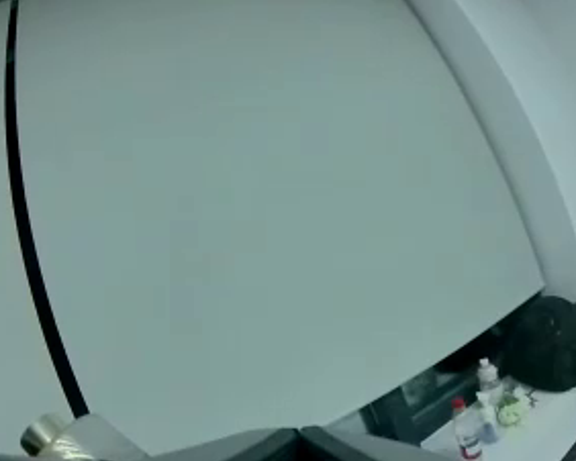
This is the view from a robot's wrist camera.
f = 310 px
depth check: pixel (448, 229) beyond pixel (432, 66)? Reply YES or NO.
NO
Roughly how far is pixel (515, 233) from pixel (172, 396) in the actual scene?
roughly 143.0 cm
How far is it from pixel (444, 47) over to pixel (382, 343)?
roughly 142.7 cm
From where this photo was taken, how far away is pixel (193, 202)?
roughly 84.3 cm
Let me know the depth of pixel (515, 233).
roughly 114.8 cm
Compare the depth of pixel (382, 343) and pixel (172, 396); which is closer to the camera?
pixel (172, 396)
